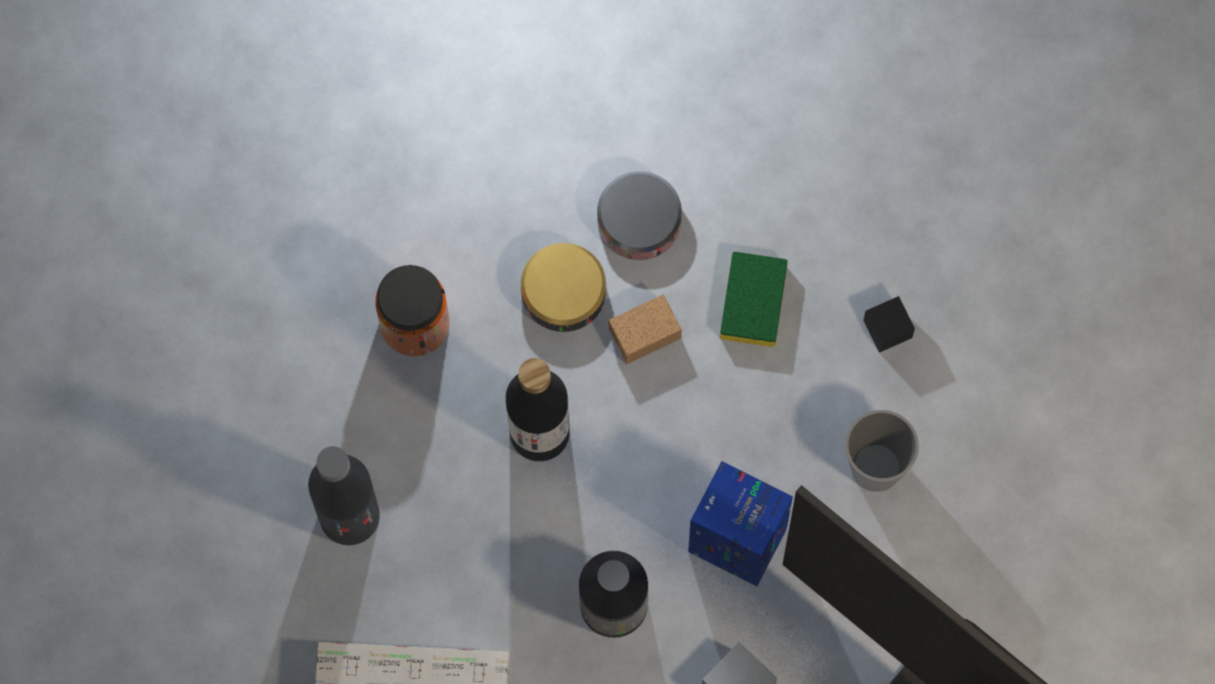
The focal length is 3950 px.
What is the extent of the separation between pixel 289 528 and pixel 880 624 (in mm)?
606

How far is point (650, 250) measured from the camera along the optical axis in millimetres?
3937

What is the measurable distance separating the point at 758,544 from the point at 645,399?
0.253m

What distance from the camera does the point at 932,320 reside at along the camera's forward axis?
12.958 feet

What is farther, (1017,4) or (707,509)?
(1017,4)

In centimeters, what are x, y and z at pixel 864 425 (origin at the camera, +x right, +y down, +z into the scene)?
(25.1, 8.2, 385.1)

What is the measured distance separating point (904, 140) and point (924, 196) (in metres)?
0.063

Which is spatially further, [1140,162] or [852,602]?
[1140,162]

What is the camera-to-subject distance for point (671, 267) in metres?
3.965

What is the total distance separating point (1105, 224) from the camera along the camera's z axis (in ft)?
13.040

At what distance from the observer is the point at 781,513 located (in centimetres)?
375.1

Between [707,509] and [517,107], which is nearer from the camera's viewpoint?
[707,509]

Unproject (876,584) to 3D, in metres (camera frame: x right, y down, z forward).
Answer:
(0.243, 0.220, 3.579)

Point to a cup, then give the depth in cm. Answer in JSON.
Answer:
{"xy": [881, 449], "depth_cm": 391.1}

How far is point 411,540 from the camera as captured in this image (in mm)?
3894

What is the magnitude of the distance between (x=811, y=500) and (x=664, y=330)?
45.7cm

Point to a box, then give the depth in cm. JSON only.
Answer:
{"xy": [739, 523], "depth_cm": 374.8}

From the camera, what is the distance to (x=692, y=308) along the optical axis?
3.954m

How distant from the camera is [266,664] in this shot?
3.863 metres
